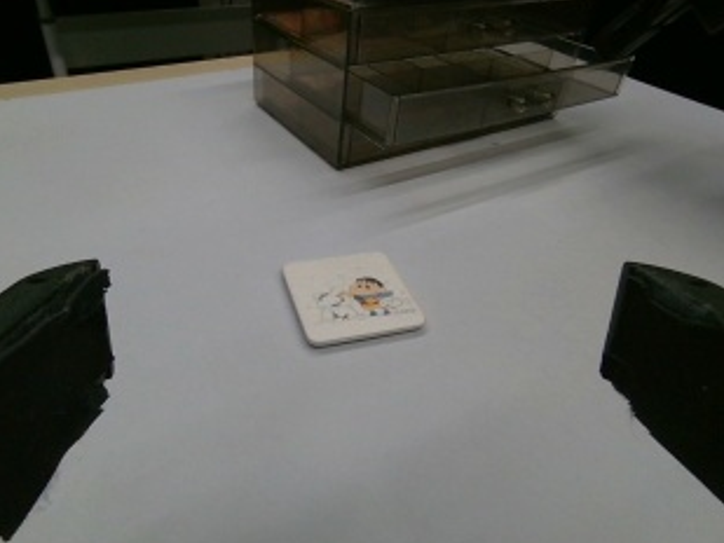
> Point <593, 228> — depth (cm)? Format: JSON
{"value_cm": 33.3}
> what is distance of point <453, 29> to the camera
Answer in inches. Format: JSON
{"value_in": 13.5}
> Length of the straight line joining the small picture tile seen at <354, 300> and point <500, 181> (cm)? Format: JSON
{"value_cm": 17.6}
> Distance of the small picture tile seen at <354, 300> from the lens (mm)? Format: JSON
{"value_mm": 246}
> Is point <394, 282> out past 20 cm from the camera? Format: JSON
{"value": true}
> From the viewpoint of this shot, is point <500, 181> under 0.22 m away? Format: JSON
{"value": false}
